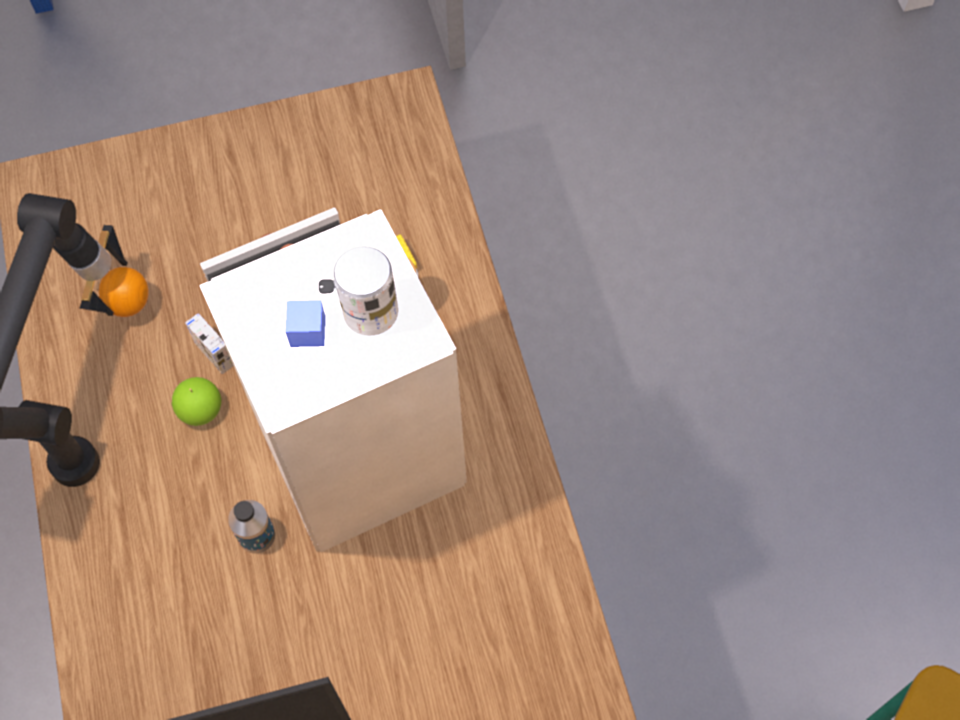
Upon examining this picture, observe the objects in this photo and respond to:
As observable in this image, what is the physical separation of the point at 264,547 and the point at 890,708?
3.826 ft

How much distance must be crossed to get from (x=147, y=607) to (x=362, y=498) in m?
0.39

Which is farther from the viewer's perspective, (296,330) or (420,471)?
(420,471)

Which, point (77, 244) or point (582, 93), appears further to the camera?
point (582, 93)

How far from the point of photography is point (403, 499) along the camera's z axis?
6.784ft

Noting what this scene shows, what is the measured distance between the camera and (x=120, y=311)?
2201mm

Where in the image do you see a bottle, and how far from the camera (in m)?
(251,526), 2.017 m

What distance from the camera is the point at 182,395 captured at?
7.029ft

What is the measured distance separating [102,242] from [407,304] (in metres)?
0.66

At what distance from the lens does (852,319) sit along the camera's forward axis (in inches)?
118.44

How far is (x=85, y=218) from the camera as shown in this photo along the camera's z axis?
7.805ft

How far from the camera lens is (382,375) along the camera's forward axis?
1.70 m

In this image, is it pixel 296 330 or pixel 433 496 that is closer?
pixel 296 330

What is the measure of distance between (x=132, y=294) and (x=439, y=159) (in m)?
0.60

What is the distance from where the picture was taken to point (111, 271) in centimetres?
220.5

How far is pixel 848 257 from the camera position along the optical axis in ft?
10.10

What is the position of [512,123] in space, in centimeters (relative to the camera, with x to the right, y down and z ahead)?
(8.0, -57.9, 326.5)

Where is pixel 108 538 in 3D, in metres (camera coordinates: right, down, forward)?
(-0.589, 0.283, 2.113)

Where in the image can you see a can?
(366,290)
